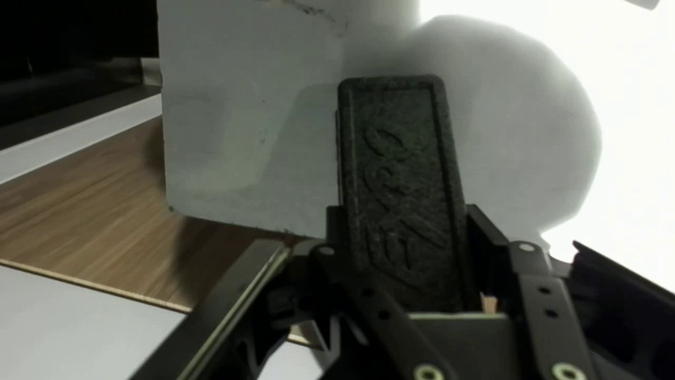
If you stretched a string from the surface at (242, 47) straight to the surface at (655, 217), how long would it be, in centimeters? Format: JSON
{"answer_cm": 22.9}

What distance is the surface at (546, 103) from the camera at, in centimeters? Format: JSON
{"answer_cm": 18.6}

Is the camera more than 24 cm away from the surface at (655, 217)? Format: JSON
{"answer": false}

